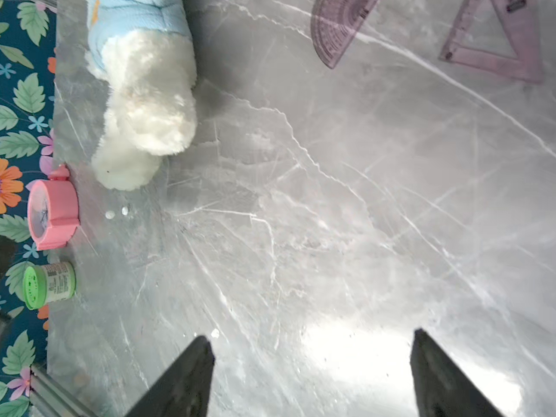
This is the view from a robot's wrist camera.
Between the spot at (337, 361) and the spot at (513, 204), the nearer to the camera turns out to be the spot at (513, 204).
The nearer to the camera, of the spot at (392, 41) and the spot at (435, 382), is the spot at (435, 382).
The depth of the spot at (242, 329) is 13.0 inches.
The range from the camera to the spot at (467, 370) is 7.9 inches.
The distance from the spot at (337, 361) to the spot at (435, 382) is 8.0 inches.
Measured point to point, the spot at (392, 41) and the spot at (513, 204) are 5.7 inches apart.
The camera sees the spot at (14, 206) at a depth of 25.5 inches.
